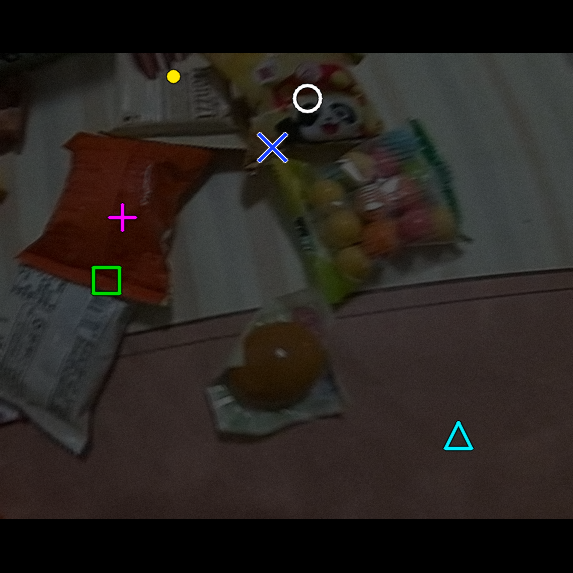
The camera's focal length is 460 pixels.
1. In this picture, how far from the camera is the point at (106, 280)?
approx. 21.2cm
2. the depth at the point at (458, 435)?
approx. 21.3cm
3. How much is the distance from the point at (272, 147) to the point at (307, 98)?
approx. 3.3cm
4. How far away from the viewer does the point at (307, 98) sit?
approx. 21.9cm
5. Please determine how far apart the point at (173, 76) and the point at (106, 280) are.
approx. 12.3cm
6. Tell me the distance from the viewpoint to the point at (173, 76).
approx. 23.6cm
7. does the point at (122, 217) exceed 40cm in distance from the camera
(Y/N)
N
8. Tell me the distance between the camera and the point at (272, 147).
approx. 22.1cm
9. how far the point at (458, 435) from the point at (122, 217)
approx. 19.7cm
